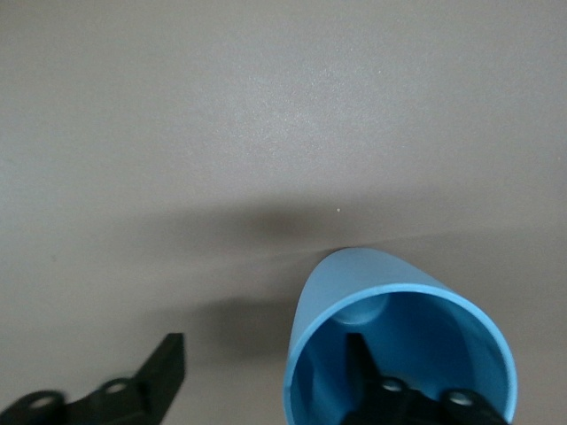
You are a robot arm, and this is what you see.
depth of the spot at pixel (472, 366)
Use centimeters. A rough figure will do. Digits only. -> 14
Depth reading at the spot at pixel (439, 367) (centimeters)? A rough figure will do. Digits only. -> 16
How far is it from the spot at pixel (513, 243) over to the spot at pixel (389, 99) (centimeters)? A rough figure will do. Digits only. -> 12
closer to camera: the spot at pixel (551, 55) or the spot at pixel (105, 320)? -> spot at pixel (551, 55)
Quick check: how far is the spot at pixel (472, 366) from the spot at pixel (105, 320) (centimeters)? A rough figure will do. Digits only. -> 21
what's the real distance the spot at pixel (247, 374) to the spot at pixel (439, 367)
Use centimeters. A rough figure will do. Digits only. -> 13
Could you estimate how far the spot at pixel (513, 243) is from the camera (centimeters)? A rough figure will do. Digits only. -> 21
